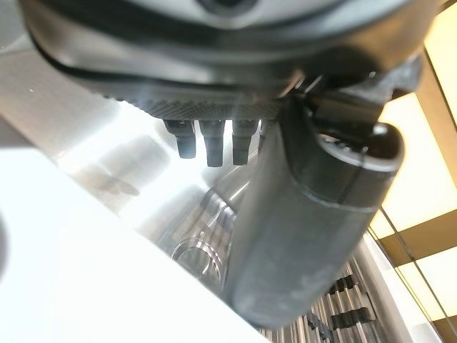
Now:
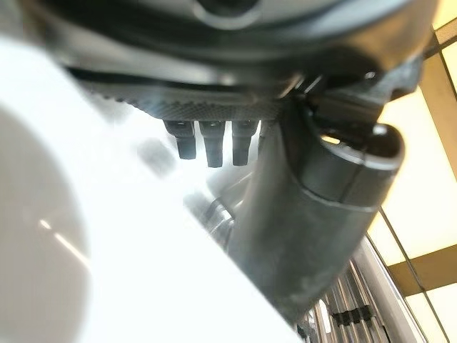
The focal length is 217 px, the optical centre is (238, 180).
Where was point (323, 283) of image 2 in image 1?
on the gripper
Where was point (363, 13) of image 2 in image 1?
on the gripper
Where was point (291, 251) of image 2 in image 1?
on the gripper
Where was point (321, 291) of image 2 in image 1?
on the gripper
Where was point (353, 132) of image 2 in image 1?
on the gripper
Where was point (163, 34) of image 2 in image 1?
on the gripper
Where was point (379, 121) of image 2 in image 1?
on the gripper
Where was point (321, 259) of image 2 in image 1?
on the gripper
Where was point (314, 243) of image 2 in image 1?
on the gripper
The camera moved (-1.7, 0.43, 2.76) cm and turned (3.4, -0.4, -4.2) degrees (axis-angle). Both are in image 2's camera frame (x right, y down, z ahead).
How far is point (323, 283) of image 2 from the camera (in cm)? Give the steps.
In image 1: it moves with the camera, so can't triangulate
Estimated depth ≈ 7.3 cm
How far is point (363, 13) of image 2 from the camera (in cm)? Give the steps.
In image 1: it moves with the camera, so can't triangulate
Estimated depth ≈ 4.2 cm
